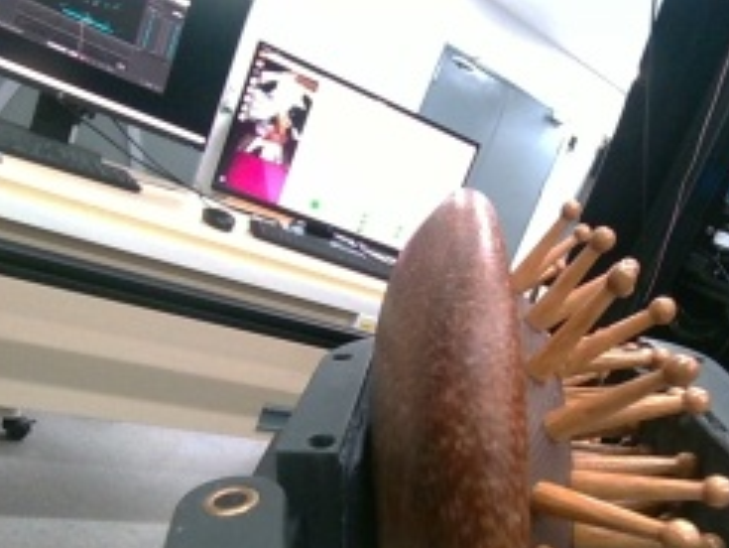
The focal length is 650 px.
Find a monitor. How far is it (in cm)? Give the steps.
Location: (334, 156)
Edges: (318, 227), (369, 94)
Size in the image = √((369 − 318)² + (227 − 94)²) = 142 px
Physical size ≈ 35.1 cm
Depth = focal length × physical size / size in the image = 650 × 35.1 / 142 = 160.7 cm
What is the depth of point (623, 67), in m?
4.826
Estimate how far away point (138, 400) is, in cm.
130.6
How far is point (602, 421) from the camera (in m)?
0.092
